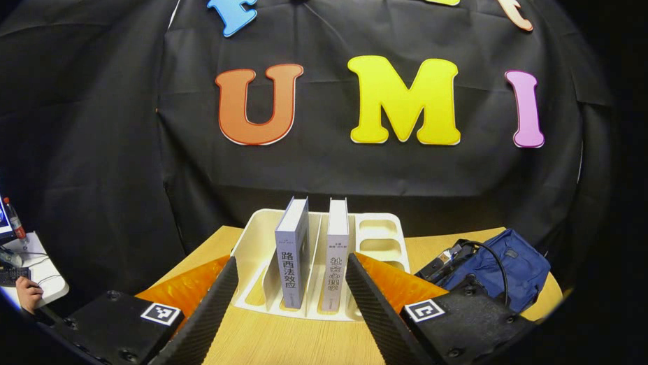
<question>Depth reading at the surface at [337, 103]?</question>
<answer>approx. 0.590m</answer>
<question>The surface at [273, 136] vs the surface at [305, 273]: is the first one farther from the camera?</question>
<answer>yes</answer>
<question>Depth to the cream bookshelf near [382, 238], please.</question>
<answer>approx. 0.422m</answer>
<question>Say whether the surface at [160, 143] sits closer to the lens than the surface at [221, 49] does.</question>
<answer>no</answer>
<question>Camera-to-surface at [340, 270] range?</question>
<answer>approx. 0.340m</answer>
